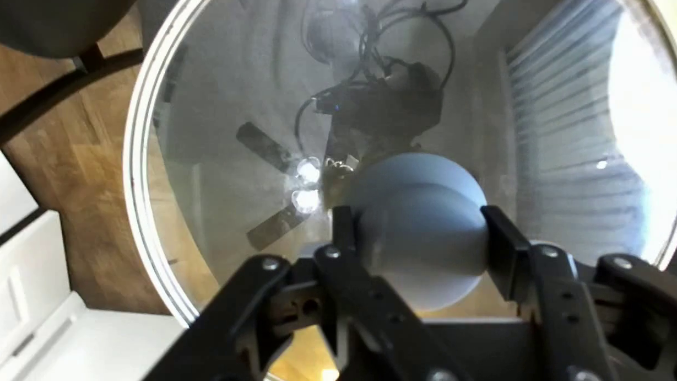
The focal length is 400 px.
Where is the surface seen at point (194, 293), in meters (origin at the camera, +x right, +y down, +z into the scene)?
(-0.077, 0.055, 0.217)

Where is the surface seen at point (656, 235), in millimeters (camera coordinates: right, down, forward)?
(153, 21, 192)

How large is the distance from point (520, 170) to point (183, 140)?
0.164 metres

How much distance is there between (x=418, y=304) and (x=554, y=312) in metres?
0.062

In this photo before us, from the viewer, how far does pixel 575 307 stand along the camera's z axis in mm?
91

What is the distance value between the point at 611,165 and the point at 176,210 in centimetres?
21.3

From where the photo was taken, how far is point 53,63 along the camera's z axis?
125.0 centimetres

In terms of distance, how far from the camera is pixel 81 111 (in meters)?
1.308

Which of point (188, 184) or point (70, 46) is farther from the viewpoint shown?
point (70, 46)

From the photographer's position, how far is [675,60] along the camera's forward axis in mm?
170

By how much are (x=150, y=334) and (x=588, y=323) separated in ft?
6.135

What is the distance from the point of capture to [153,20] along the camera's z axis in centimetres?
33.4

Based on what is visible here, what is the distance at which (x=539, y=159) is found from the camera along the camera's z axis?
0.192 meters

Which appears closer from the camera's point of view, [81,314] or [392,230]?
[392,230]

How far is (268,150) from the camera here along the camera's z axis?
201mm

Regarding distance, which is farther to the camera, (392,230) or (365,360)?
(392,230)

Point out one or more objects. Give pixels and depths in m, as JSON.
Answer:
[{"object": "grey knob", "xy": [423, 258], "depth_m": 0.141}]

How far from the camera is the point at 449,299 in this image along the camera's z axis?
0.474ft
